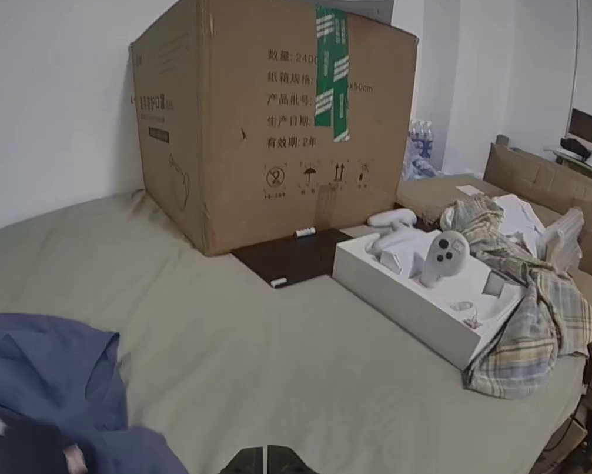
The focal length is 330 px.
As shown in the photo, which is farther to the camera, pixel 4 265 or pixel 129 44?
pixel 129 44

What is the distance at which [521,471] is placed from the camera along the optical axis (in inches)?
9.82

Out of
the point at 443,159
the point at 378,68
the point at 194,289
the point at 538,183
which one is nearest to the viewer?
the point at 194,289

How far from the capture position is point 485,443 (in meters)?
0.286

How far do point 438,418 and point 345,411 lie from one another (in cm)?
11.2

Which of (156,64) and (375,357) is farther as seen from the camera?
(156,64)

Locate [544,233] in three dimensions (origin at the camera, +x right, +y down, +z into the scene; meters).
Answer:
(0.660, -0.048, 0.747)

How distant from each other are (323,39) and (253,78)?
0.560 ft

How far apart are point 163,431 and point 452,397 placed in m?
0.340

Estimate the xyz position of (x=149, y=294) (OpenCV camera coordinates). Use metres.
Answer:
(-0.236, 0.087, 0.495)

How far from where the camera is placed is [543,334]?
15.49 inches

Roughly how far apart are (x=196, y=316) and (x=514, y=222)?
785 mm

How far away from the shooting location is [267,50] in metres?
0.539

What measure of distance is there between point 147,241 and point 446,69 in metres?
1.764

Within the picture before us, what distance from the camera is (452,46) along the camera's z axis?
1569 millimetres

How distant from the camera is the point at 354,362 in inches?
15.62

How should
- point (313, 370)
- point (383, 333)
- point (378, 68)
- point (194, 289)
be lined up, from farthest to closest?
point (378, 68), point (194, 289), point (383, 333), point (313, 370)

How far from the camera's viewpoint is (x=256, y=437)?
11.22 inches

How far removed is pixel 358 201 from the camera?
0.810 metres

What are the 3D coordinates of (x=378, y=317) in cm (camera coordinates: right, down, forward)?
(12.6, 11.8, 48.7)

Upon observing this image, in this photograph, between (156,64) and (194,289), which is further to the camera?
(156,64)

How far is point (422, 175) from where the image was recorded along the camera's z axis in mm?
1248

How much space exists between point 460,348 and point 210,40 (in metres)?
0.584
